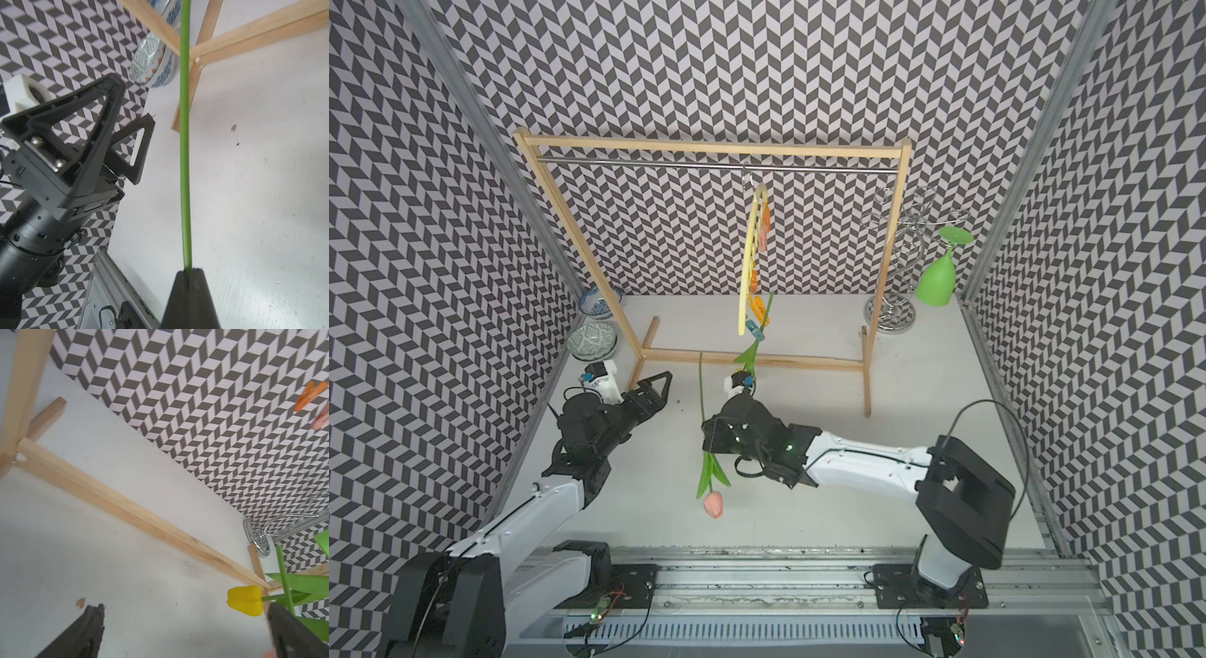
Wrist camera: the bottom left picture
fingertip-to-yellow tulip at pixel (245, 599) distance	17.8 cm.
